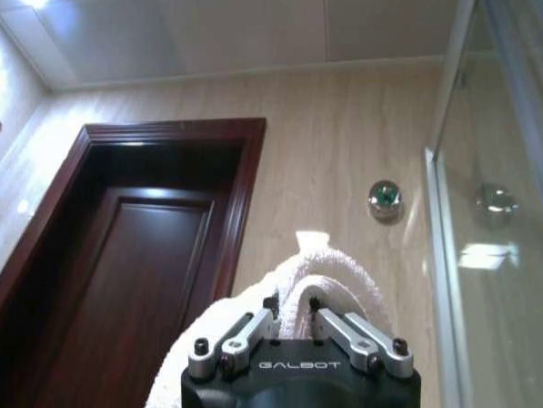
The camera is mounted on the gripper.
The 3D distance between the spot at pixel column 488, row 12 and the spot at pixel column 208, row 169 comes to 89.9 centimetres.
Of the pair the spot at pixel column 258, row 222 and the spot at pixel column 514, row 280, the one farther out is the spot at pixel column 258, row 222.
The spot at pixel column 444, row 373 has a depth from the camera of 59.9 centimetres.
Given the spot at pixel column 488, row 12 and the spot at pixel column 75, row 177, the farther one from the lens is the spot at pixel column 75, row 177.
